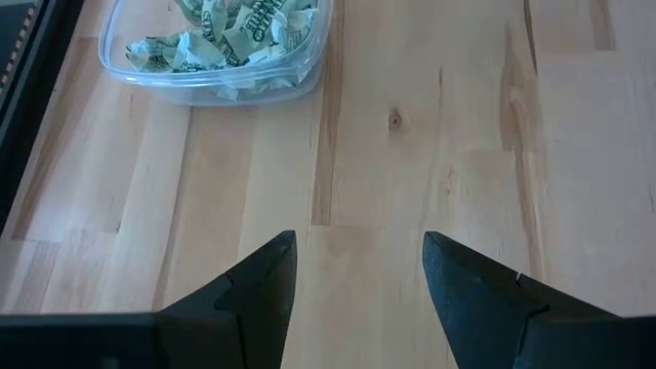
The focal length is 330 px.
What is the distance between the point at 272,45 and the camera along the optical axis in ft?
0.620

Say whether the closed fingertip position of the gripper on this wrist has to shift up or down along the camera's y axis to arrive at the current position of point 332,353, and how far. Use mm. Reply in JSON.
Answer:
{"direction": "down", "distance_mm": 68}

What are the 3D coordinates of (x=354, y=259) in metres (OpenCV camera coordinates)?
(0.013, 0.040, 0.186)

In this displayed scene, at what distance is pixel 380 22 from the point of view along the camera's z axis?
0.751 ft

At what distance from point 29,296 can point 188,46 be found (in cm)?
19.5

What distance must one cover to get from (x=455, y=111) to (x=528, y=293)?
15.6cm

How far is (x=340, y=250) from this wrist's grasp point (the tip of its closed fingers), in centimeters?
8.2

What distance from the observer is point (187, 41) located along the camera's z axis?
0.638ft

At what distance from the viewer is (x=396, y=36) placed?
0.733ft

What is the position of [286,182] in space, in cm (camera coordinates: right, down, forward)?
(-2.8, -0.3, 20.7)

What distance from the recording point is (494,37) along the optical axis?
0.689ft

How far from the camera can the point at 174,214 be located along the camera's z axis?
0.215 meters

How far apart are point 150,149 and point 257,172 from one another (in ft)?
0.281

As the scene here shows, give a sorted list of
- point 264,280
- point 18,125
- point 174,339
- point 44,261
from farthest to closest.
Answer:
point 18,125 → point 44,261 → point 264,280 → point 174,339

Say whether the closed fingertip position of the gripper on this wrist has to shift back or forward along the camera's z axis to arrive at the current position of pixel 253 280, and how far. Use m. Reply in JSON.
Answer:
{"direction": "back", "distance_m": 0.039}

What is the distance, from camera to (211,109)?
234 millimetres

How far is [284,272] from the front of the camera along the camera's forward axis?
0.084 m

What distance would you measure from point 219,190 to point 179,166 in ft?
0.119

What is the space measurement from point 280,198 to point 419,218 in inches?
3.30

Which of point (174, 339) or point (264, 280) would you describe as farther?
point (264, 280)

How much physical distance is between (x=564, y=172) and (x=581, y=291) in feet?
0.203

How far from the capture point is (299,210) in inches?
7.89

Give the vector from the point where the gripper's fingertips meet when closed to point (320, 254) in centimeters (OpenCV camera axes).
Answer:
(-1.6, 1.9, 8.1)

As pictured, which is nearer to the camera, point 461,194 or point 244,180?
point 461,194

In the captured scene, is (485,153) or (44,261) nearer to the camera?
(485,153)

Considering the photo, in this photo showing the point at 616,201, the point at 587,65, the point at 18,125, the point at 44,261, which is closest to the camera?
the point at 616,201

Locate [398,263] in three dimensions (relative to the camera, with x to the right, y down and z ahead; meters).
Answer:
(0.037, 0.042, 0.182)
